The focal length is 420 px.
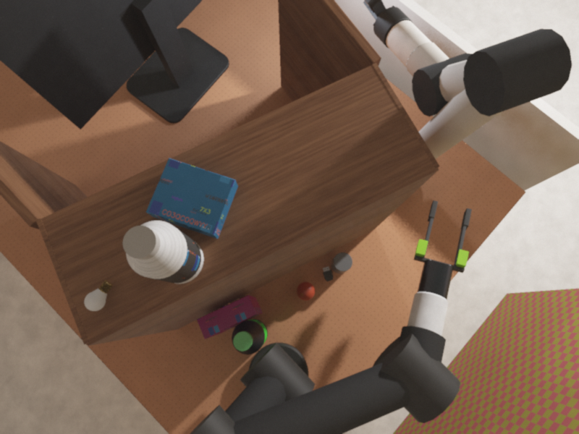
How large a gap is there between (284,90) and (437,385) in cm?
72.2

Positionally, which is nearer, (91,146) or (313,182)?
(313,182)

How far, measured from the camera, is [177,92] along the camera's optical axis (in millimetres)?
1015

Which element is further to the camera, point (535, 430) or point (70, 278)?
point (535, 430)

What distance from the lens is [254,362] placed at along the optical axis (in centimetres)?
85.8

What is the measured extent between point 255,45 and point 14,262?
761mm

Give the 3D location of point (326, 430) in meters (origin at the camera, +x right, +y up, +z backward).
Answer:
(0.054, -0.311, -0.613)

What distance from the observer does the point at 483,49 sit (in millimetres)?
449

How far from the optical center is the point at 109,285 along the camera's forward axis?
500 millimetres

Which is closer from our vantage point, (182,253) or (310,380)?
(182,253)

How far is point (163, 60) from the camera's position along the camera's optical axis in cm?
91.7

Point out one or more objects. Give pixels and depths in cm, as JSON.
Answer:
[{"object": "cylinder", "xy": [341, 262], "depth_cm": 88.0}, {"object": "monitor", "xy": [107, 53], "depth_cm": 78.6}, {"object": "bottle", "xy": [249, 336], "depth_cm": 68.0}, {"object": "ball", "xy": [305, 291], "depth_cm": 88.5}]

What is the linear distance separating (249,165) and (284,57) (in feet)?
1.415

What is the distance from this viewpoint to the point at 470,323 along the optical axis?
149.8 cm

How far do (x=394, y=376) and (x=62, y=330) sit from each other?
4.241 ft

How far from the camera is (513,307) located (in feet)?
4.547

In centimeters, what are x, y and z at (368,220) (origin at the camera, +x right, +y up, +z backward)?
(13.6, -0.7, -72.3)

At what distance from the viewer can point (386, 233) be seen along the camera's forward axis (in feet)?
3.123
